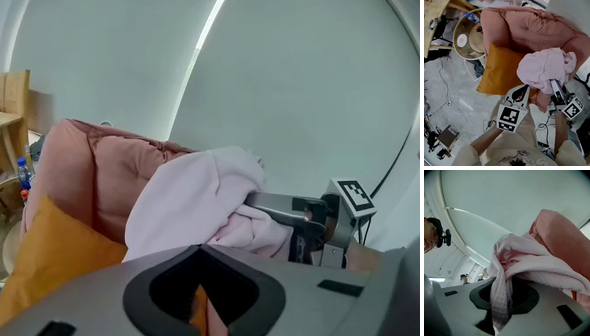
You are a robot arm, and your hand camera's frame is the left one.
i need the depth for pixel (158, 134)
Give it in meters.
It's roughly 0.618 meters from the lens.

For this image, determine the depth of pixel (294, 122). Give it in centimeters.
I'd say 57.7 centimeters.

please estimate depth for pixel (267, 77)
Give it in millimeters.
502 millimeters.

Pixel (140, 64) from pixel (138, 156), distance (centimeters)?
That's roughly 48.8 centimeters.

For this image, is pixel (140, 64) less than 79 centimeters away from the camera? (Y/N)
Y

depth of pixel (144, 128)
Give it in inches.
23.9 inches or so.

